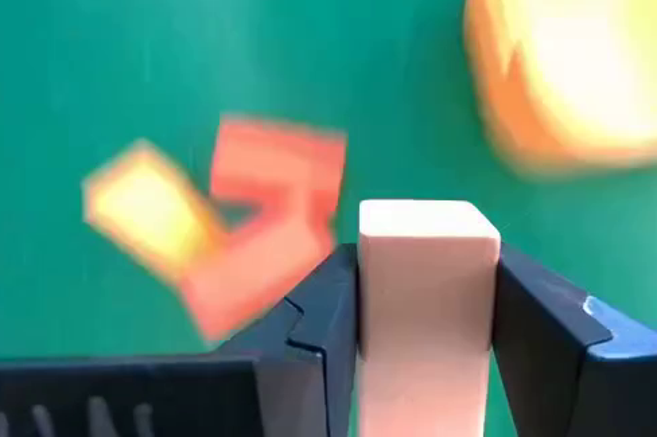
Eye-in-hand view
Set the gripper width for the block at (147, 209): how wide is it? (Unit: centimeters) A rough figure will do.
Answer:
4 centimeters wide.
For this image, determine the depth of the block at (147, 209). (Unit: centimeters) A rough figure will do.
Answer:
It's roughly 20 centimeters from the lens.
